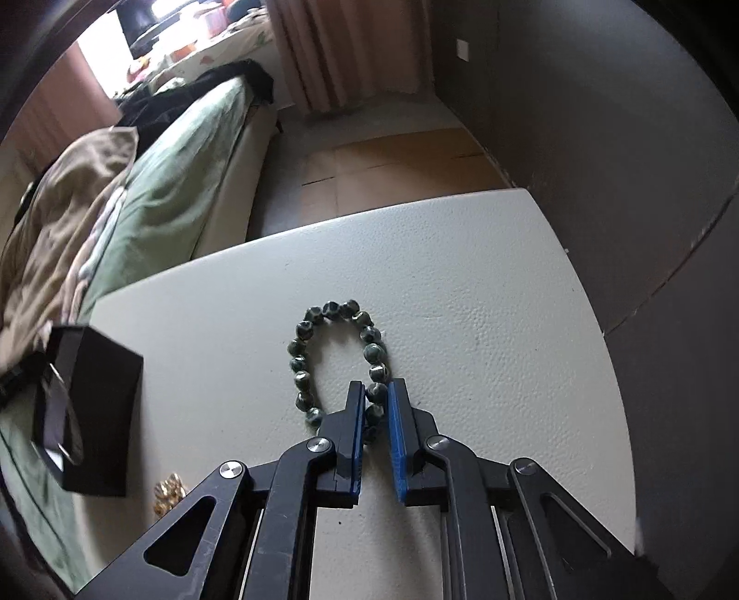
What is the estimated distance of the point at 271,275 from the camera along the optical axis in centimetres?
17.2

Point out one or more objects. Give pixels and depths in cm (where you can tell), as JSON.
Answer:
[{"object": "box", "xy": [102, 393]}, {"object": "white table", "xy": [462, 286], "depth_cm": 14.4}]

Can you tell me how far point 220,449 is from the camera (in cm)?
12.8

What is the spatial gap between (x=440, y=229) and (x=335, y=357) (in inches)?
3.81

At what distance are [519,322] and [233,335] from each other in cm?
16.0

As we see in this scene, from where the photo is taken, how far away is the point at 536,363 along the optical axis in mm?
119

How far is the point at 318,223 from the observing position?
184mm

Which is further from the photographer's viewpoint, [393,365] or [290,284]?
[290,284]

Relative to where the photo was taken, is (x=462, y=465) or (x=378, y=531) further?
(x=378, y=531)

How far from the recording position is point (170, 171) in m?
0.38

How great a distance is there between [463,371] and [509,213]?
0.352 feet

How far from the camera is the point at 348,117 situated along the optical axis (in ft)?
3.69

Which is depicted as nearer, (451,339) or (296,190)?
(451,339)

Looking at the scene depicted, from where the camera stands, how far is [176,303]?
18.0 centimetres

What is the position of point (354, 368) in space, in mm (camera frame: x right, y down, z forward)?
(-9, 24, 137)

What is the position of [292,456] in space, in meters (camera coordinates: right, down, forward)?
(-0.023, 0.039, 0.071)

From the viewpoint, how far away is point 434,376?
127 millimetres

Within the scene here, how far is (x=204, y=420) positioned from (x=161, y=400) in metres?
0.04
